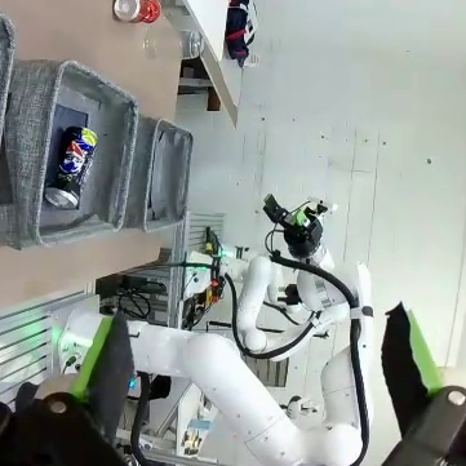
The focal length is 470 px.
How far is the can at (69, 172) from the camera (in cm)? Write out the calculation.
Physical size ≈ 12.2 cm
Opposite edges: (58, 208), (84, 128)
Apparent size = √((84 − 58)² + (208 − 128)²) = 84 px
Distance from the camera = focal length × physical size / apparent size = 470 × 12.2 / 84 = 68.3 cm
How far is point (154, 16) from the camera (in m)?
0.86
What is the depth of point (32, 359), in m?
0.89
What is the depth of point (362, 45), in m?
3.41
